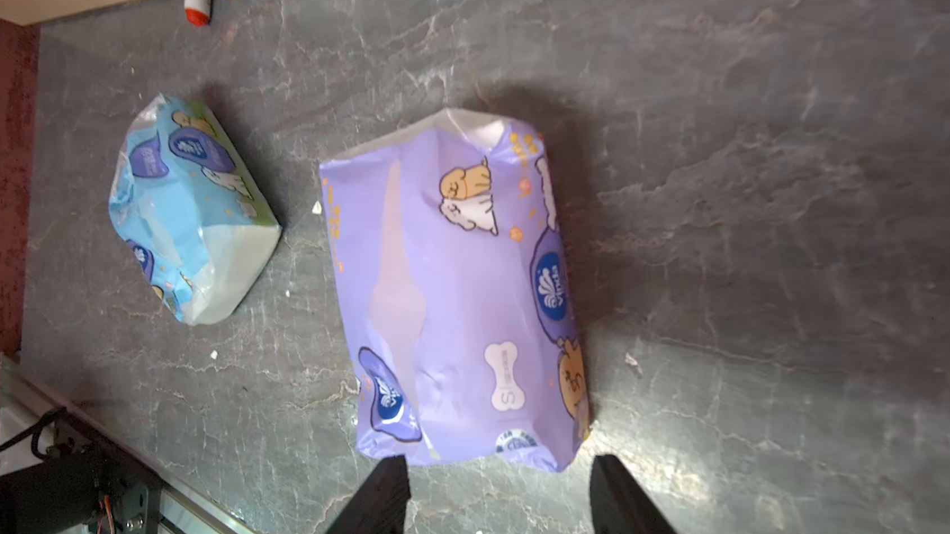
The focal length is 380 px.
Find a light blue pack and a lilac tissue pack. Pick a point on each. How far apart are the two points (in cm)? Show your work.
Light blue pack: at (193, 220), depth ≈ 24.3 cm
Lilac tissue pack: at (437, 197), depth ≈ 14.7 cm
Gap in the image plane ≈ 17.1 cm
Depth gap = 24.3 - 14.7 = 9.6 cm
Total distance = √(gap in the image plane² + depth gap²) = √(17.1² + 9.6²) = 19.6 cm
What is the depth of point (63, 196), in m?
0.436
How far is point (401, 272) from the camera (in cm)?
14.7
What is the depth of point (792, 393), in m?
0.151
